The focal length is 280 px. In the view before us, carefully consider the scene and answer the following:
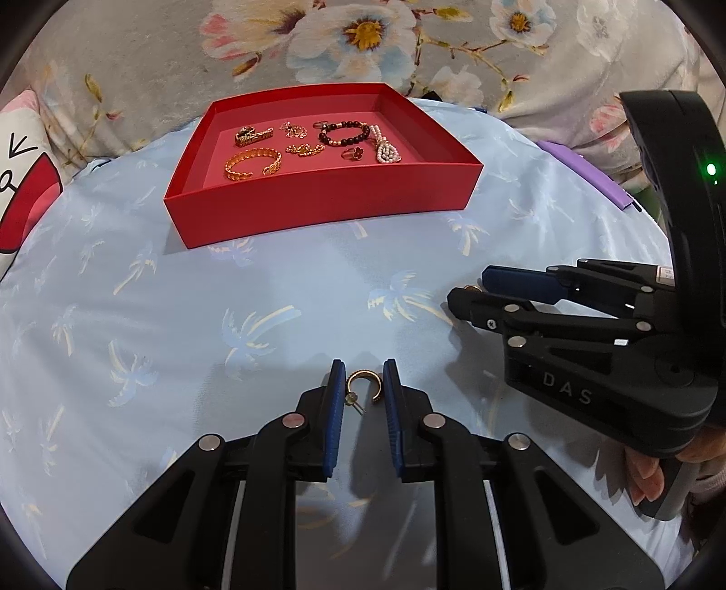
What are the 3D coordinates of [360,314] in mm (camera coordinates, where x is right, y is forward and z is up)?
(-2, 154, -11)

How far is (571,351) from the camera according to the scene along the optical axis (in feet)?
0.238

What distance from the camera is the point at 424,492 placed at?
0.311 feet

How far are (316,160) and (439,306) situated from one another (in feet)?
0.641

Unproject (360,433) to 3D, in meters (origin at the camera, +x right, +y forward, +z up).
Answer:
(-0.001, 0.112, -0.061)

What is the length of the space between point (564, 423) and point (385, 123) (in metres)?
0.379

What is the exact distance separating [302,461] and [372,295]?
0.112 m

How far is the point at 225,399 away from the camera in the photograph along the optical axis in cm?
11.5

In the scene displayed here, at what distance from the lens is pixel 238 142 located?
0.879 ft

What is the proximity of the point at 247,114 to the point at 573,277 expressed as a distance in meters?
0.400

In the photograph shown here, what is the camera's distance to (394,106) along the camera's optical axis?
0.306 metres

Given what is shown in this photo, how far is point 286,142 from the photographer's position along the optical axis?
28.0 centimetres

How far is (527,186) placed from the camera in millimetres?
292

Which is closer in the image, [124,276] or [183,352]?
[183,352]

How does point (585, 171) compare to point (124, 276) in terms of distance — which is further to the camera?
point (585, 171)

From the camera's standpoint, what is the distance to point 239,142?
0.876ft

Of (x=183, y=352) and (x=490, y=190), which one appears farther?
(x=490, y=190)

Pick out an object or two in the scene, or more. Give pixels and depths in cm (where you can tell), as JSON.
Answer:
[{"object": "blue palm-print cloth", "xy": [136, 318], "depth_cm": 13.6}, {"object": "gold hoop earring", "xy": [364, 386]}]
